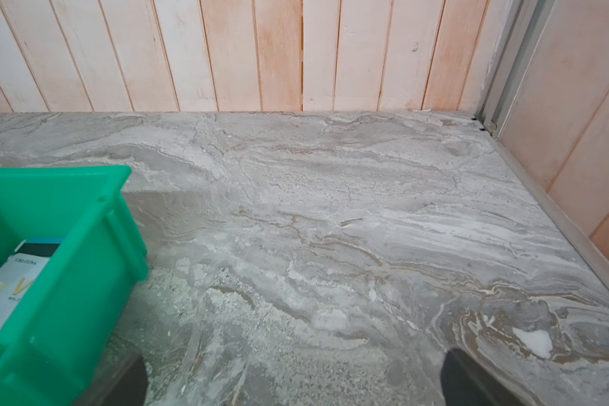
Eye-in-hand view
Right or left: which way to slide the gripper toward the green bin at (65,327)? Relative to my fingers, the green bin at (65,327) is on my left.
If the hand keeps moving straight where it points, how far until the fingertips are level with the green bin at (65,327)? The axial distance from the jaws to the green bin at (65,327) is 5.1 centimeters.
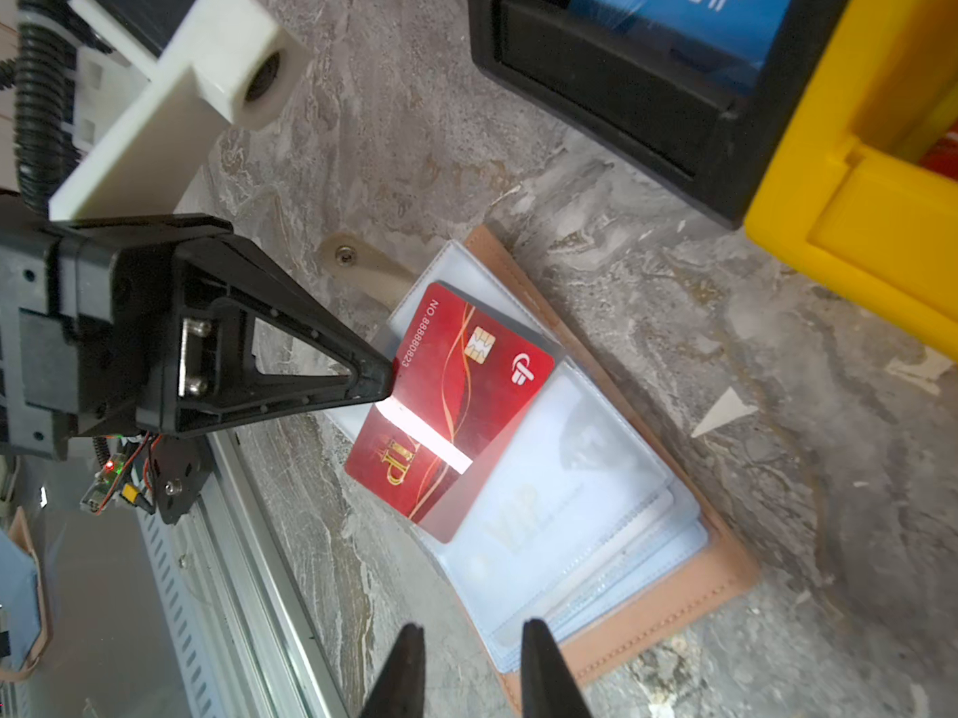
Right or left: which way to slide the gripper toward the card at (449,404)? Relative to my fingers, the card at (449,404) is on my left.
If the hand keeps moving straight where it points, how far until the fingertips are level with the black bin at (622,95)? The axial distance from the jaws to the black bin at (622,95) is 9.4 centimeters.
